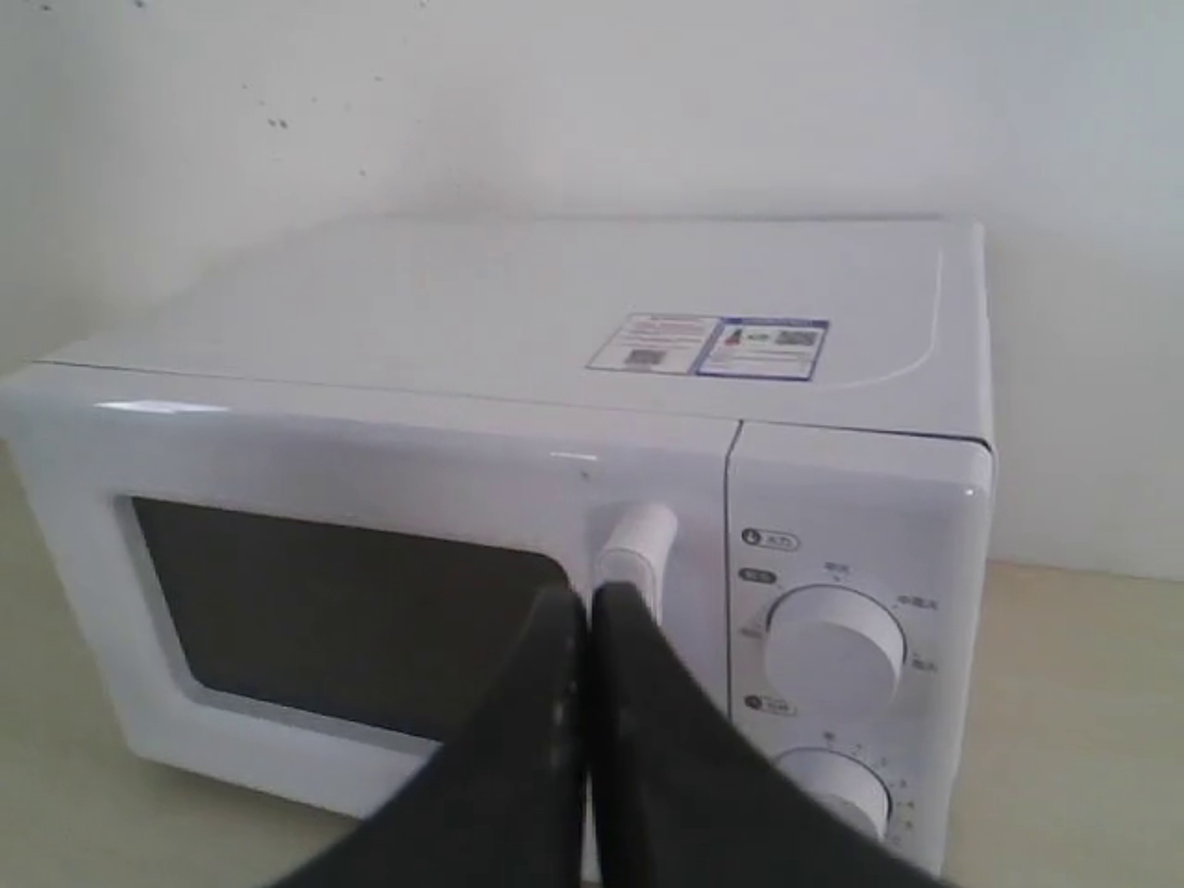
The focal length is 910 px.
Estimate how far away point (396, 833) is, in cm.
6.5
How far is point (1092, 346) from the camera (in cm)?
57.4
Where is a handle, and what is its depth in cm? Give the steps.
Position in the image: (629, 544)
Endpoints: (600, 549), (667, 562)
Span in the image = √((667 - 600)² + (562 - 549)²) = 68 px
Physical span ≈ 2.3 cm
Distance = focal length × physical span / span in the image = 910 × 2.3 / 68 = 30.8 cm
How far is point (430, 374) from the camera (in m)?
0.383
